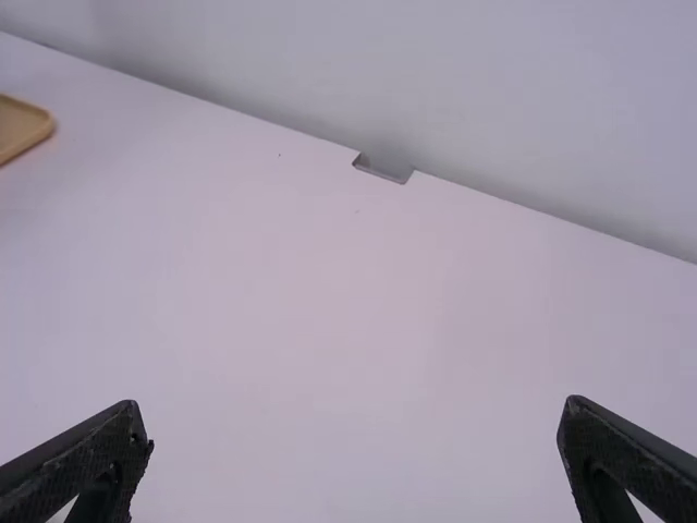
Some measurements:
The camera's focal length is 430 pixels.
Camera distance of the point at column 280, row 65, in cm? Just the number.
49.4
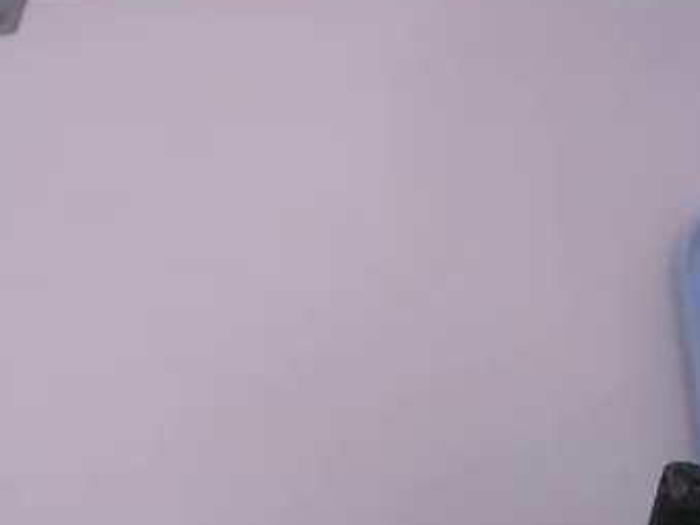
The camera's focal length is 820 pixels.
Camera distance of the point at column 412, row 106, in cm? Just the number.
39.7
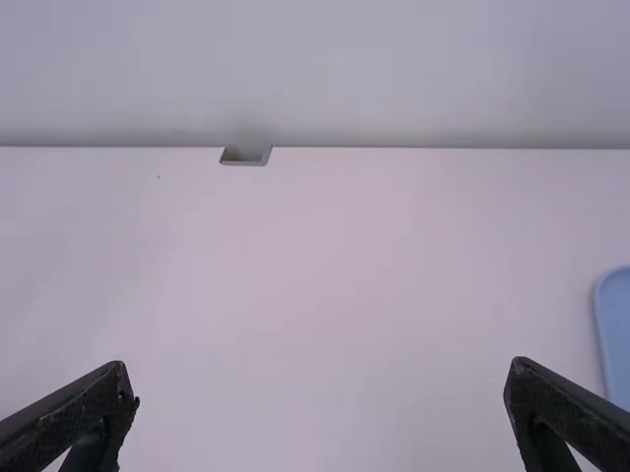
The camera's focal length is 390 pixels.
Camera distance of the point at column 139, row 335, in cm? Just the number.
37.5
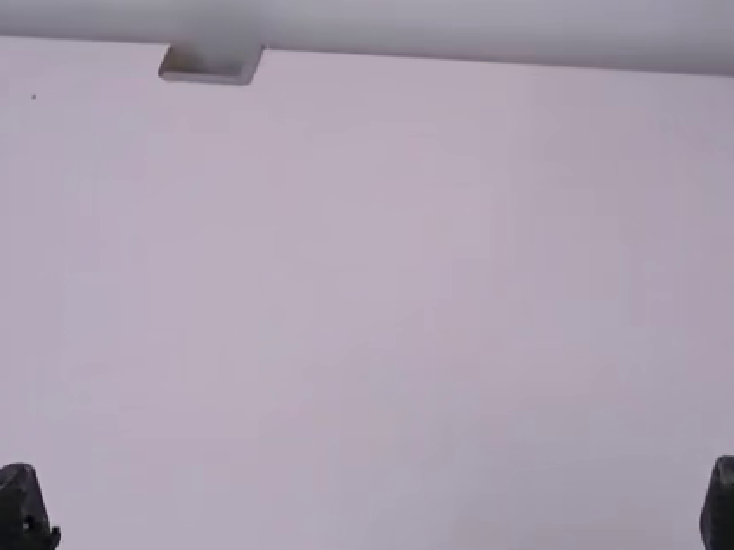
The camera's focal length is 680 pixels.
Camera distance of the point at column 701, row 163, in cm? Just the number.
34.7
